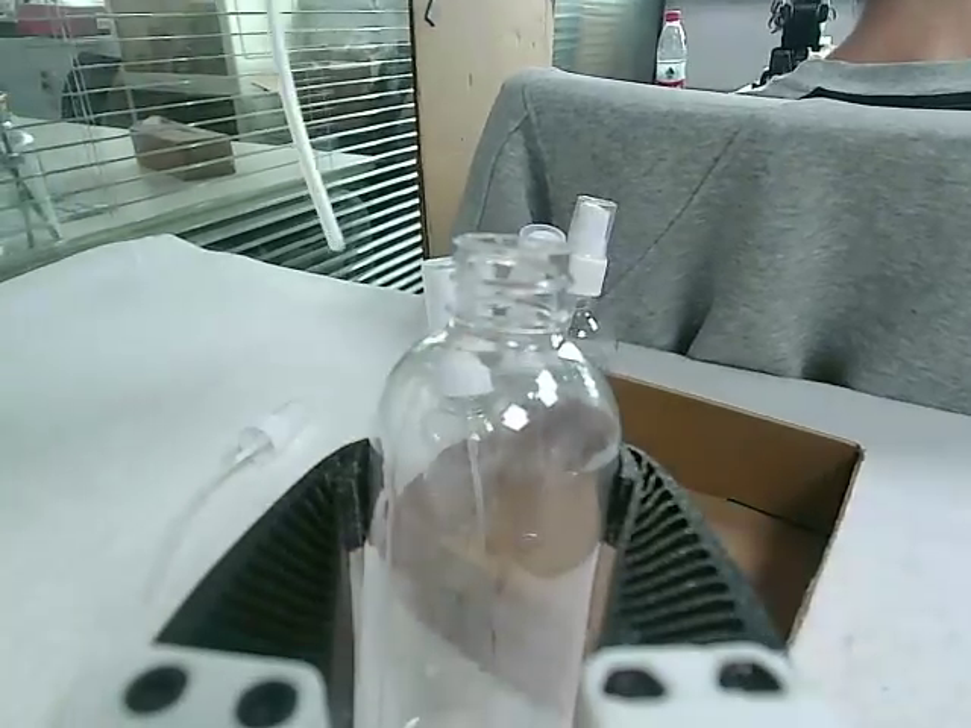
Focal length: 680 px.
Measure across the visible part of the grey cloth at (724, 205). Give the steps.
Physical size ≈ 17.6 cm
Edge pixels: (709, 360), (736, 96)
Size in the image = √((736 - 709)² + (360 - 96)²) = 265 px
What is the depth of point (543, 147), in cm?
47.2
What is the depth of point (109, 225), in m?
0.796
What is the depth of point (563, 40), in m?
1.578
